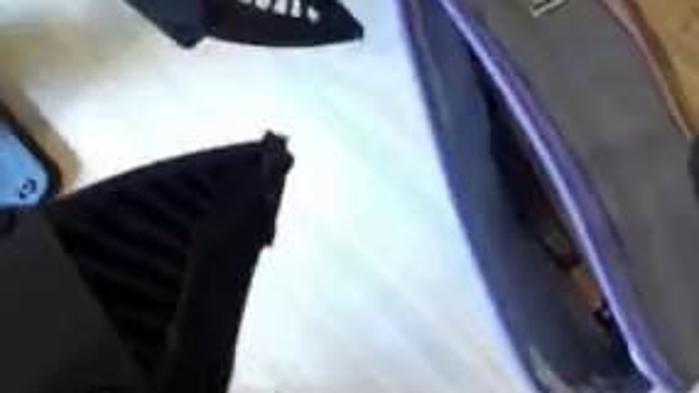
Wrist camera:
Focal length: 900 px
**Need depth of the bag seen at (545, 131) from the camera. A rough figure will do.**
approximately 12 in

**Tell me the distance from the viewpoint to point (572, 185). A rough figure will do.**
approximately 12 in

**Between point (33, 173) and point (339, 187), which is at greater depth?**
point (33, 173)

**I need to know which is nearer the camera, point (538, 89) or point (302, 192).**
point (538, 89)

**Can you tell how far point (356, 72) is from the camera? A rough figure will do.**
approximately 17 in

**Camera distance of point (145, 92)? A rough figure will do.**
approximately 19 in

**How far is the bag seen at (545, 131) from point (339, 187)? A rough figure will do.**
approximately 6 in

